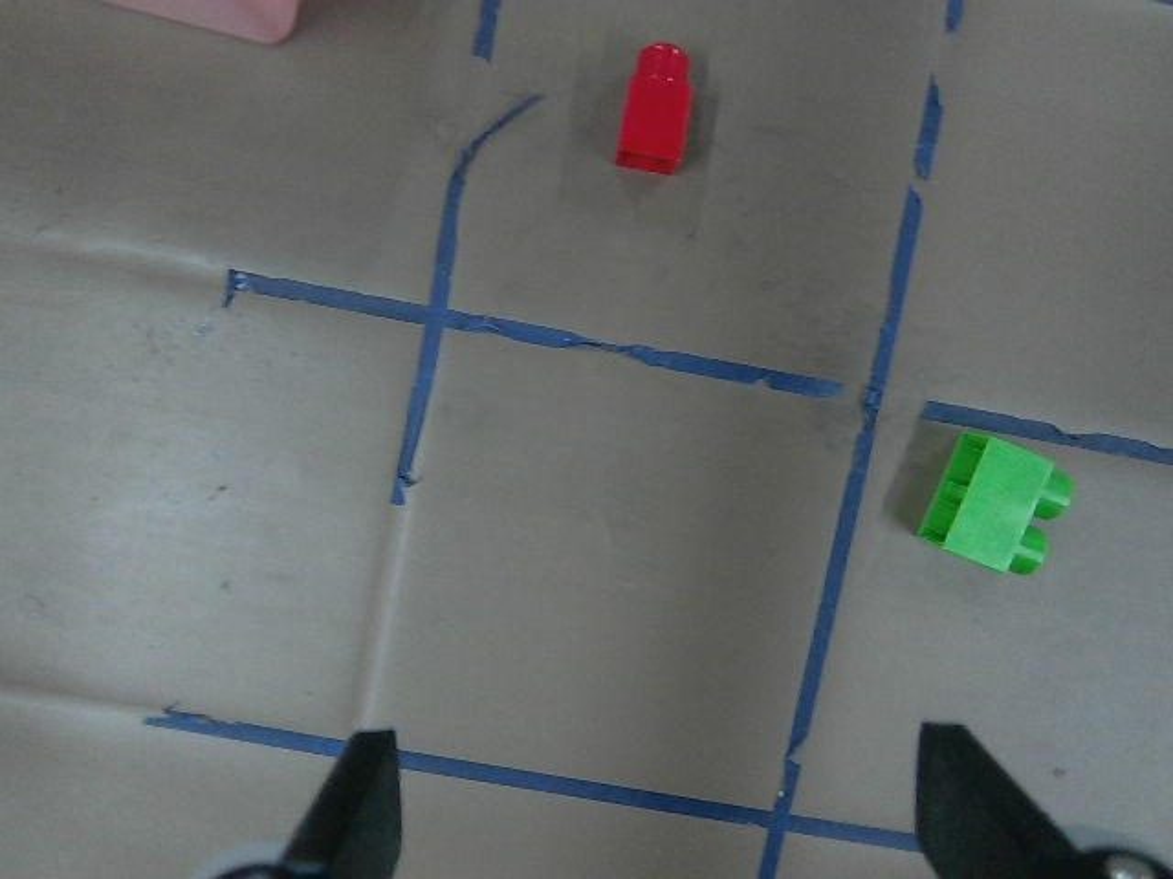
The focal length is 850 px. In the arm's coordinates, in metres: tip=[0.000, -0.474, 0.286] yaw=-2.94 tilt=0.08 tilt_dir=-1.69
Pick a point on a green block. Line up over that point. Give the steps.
Green block: at (996, 486)
Going straight down, the gripper lands at: (601, 537)
Offset right in the image ≈ 0.200 m
Offset up in the image ≈ 0.026 m
Image right, in the arm's axes = (cos(yaw), sin(yaw)) = (cos(-2.94), sin(-2.94)) = (-0.980, -0.200)
Image up, in the arm's axes = (-sin(yaw), cos(yaw)) = (0.200, -0.980)
Move = offset right · image right + offset up · image up = 0.200 · (-0.980, -0.200) + 0.026 · (0.200, -0.980) = (-0.191, -0.065) m
Goal = tip + move = (0.000, -0.474) + (-0.191, -0.065) = (-0.191, -0.539) m
Distance to move = √((-0.191)² + (-0.065)²) = 0.202 m
Lined up before moving (within 0.02 m)? 0.202 ≥ 0.02, so no
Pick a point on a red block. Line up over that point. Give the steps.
Red block: at (657, 110)
Going straight down, the gripper lands at: (601, 537)
Offset right in the image ≈ 0.029 m
Offset up in the image ≈ 0.215 m
Image right, in the arm's axes = (cos(yaw), sin(yaw)) = (cos(-2.94), sin(-2.94)) = (-0.980, -0.200)
Image up, in the arm's axes = (-sin(yaw), cos(yaw)) = (0.200, -0.980)
Move = offset right · image right + offset up · image up = 0.029 · (-0.980, -0.200) + 0.215 · (0.200, -0.980) = (0.015, -0.216) m
Goal = tip + move = (0.000, -0.474) + (0.015, -0.216) = (0.015, -0.690) m
Distance to move = √(0.015² + (-0.216)²) = 0.217 m
Lined up before moving (within 0.02 m)? 0.217 ≥ 0.02, so no
